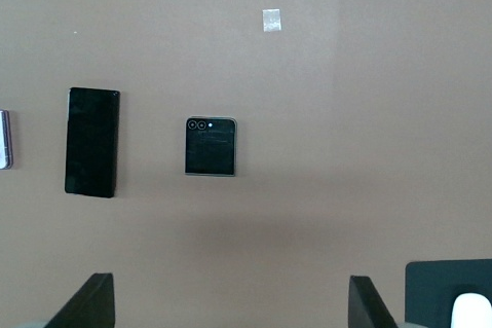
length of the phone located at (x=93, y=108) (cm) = 15.6
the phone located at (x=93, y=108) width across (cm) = 7.3
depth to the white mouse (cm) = 59.0
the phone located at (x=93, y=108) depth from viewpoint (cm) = 56.8
